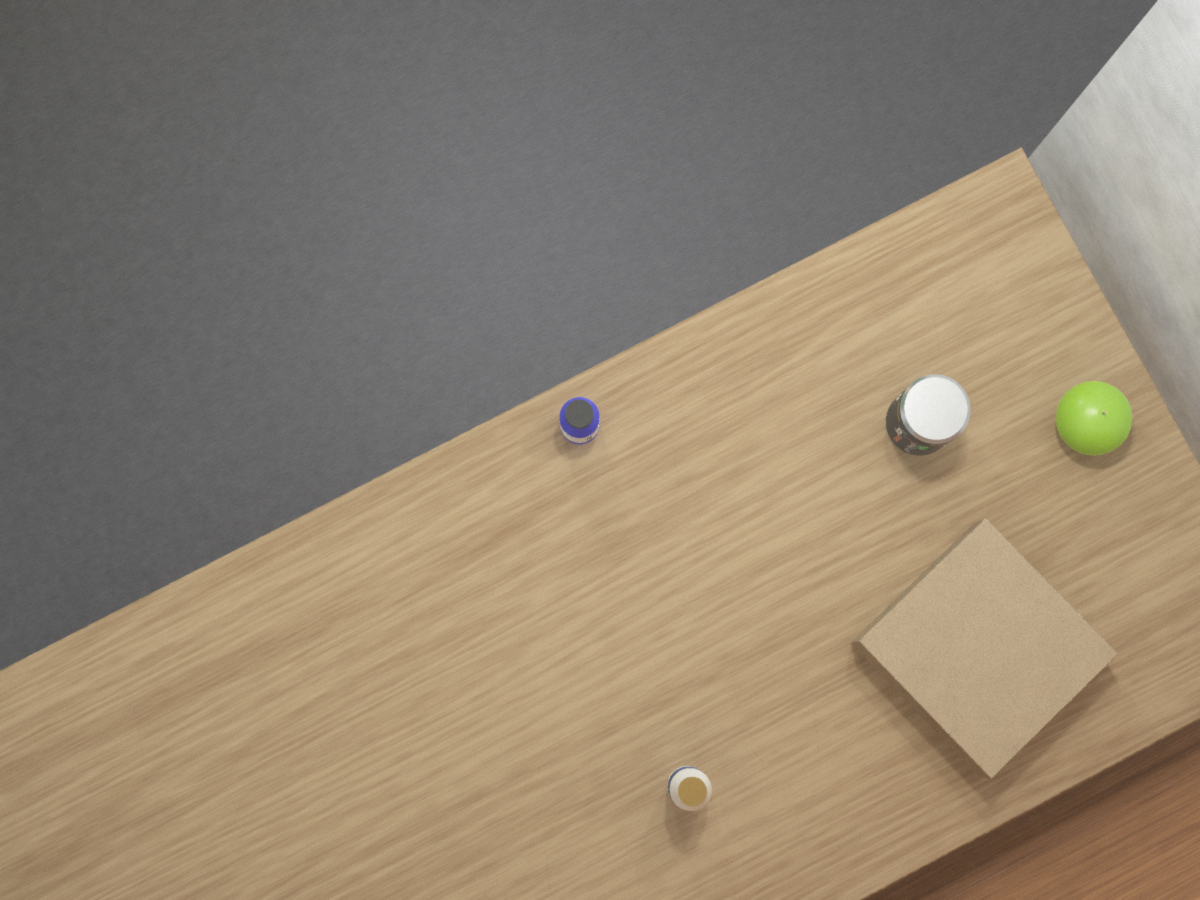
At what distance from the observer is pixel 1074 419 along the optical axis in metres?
2.071

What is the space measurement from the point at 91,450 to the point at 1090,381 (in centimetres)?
155.0

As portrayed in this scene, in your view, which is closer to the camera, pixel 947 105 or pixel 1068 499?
pixel 1068 499

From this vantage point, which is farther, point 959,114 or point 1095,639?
point 959,114

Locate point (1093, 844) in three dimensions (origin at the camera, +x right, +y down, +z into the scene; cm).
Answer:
(50.3, 40.2, 197.2)

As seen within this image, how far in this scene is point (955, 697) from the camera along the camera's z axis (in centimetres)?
203.1

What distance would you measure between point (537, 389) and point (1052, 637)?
1.111m

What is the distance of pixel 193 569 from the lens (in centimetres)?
291.1

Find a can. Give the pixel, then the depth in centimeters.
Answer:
(928,415), 202.6 centimeters

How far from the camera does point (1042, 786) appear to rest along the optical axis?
208.8cm

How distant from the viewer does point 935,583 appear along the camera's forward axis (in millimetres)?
2046

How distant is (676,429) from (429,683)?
387mm

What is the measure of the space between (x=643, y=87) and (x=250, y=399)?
2.542 feet

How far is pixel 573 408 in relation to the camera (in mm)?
2044

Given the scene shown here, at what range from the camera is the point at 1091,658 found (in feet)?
6.682

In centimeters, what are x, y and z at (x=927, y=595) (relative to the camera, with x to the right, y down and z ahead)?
(34.6, 15.4, 204.4)

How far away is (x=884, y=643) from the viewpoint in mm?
2038
